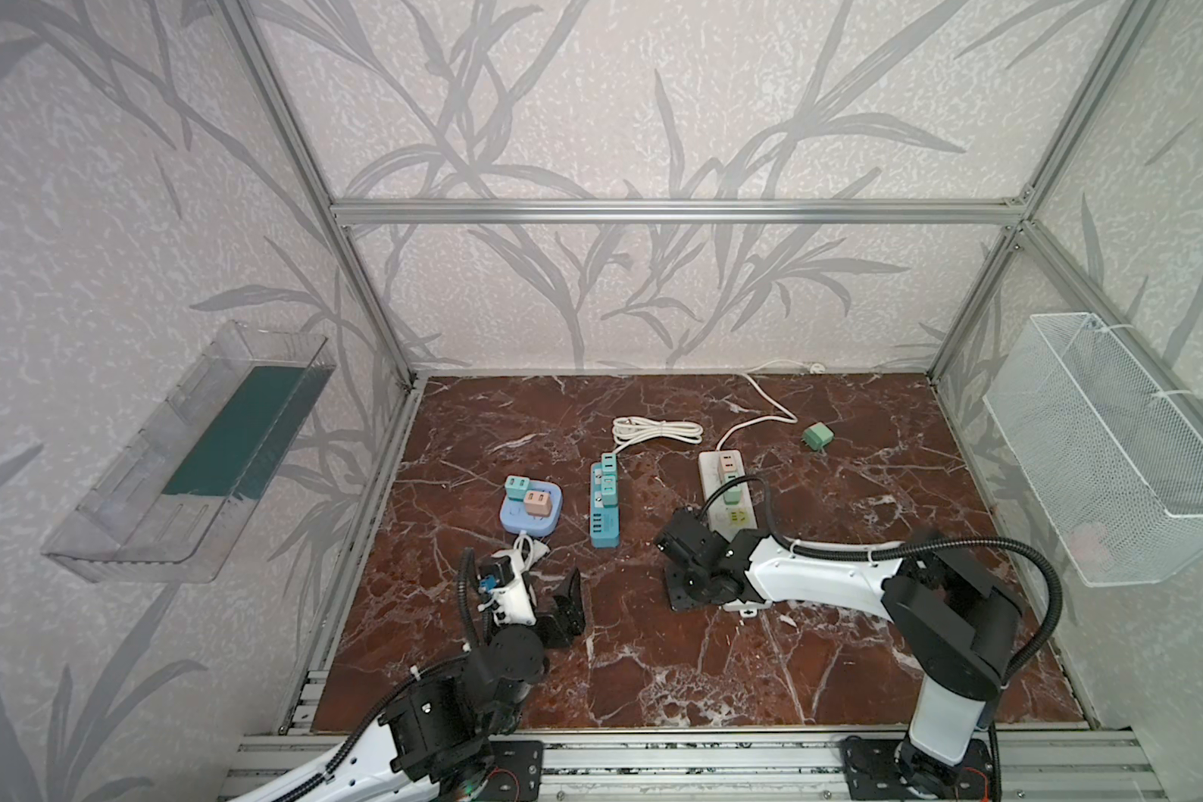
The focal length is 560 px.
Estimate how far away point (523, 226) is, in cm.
101.9
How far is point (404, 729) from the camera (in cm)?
57.0
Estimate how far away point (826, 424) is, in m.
1.14
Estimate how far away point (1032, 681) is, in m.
0.84
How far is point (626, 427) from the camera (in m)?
1.11
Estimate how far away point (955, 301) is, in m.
1.16
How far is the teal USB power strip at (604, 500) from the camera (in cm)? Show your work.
True size ≈ 16.4 cm
Edges: (604, 454), (604, 547)
Size in pixels = 547 - 454 = 93 px
Depth = focal length × true size / size in pixels = 560 × 16.4 / 93 = 98.8 cm
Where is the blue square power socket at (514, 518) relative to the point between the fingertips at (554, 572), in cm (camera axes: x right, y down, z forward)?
-10.6, -4.2, 20.4
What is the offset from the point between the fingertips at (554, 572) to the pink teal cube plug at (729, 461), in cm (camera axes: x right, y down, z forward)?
27.9, -14.2, 21.9
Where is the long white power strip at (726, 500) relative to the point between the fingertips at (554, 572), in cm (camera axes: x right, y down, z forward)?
27.3, -7.3, 21.3
